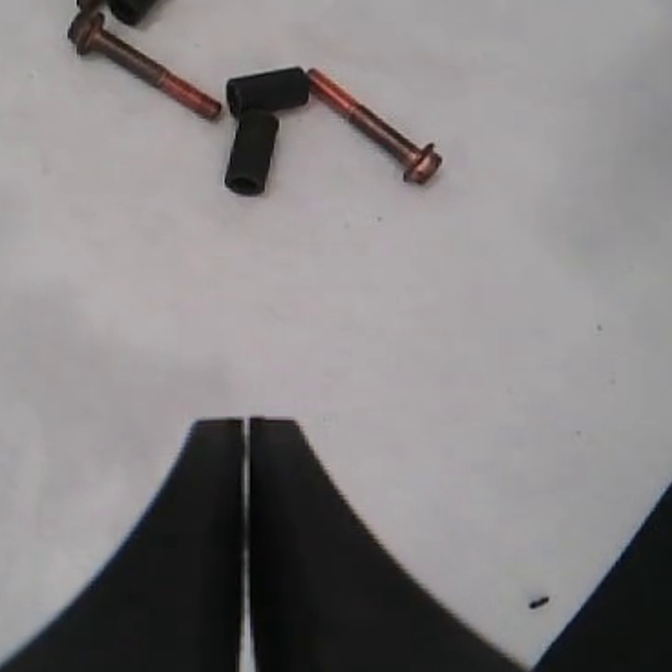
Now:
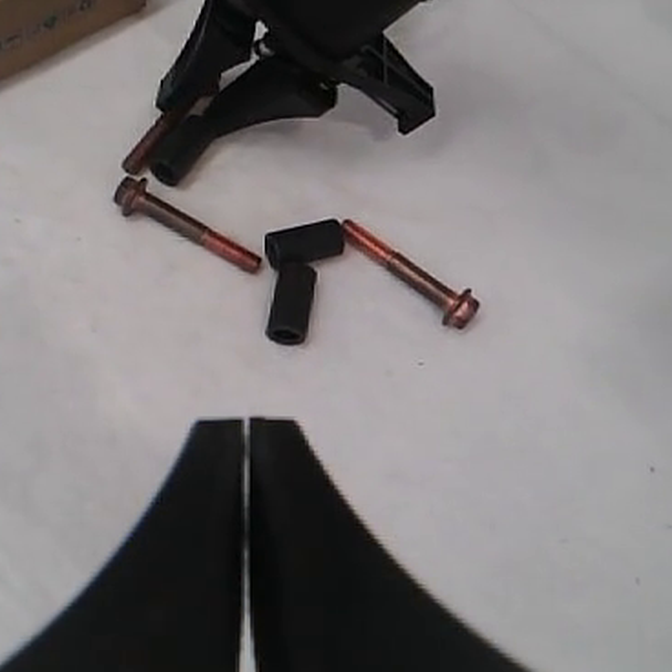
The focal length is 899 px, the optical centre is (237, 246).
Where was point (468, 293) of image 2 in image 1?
[430, 148]
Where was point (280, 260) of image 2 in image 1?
[241, 107]
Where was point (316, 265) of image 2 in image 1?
[279, 115]
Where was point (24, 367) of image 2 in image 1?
out of view
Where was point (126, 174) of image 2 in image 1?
[82, 9]
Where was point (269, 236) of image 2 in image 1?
[231, 82]
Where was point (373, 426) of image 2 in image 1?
[328, 277]
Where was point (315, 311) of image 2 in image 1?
[275, 162]
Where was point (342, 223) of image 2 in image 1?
[307, 72]
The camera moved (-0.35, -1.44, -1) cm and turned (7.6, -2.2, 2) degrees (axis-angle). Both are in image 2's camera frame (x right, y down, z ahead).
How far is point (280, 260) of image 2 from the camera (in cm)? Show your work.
Same point in image 1: (241, 107)
Lens distortion: small
Corrected for the turn = (241, 107) rotated by (-7.6, 2.2, -2) degrees = (273, 227)
Disparity in y = 227 − 260 = -33 px
Pixels from centre = 227 − 246 = -19 px
Depth = (focal length × move down − pixels from centre × move ahead) / disparity = (899 × (-1.44) − (-19) × (-1)) / (-33) = (-1294.56 − 19) / (-33) = -1313.56 / (-33) = 39.8 cm
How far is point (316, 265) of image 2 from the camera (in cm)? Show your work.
Same point in image 1: (279, 115)
Lens distortion: small
Corrected for the turn = (279, 115) rotated by (-7.6, 2.2, -2) degrees = (311, 233)
Disparity in y = 233 − 265 = -32 px
Pixels from centre = 233 − 246 = -13 px
Depth = (focal length × move down − pixels from centre × move ahead) / disparity = (899 × (-1.44) − (-13) × (-1)) / (-32) = (-1294.56 − 13) / (-32) = -1307.56 / (-32) = 40.9 cm
